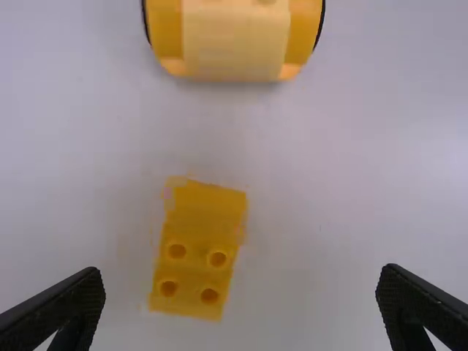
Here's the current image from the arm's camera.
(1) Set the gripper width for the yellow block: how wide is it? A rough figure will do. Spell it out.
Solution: three centimetres
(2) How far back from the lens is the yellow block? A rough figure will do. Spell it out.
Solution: eleven centimetres
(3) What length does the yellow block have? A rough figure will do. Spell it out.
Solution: five centimetres
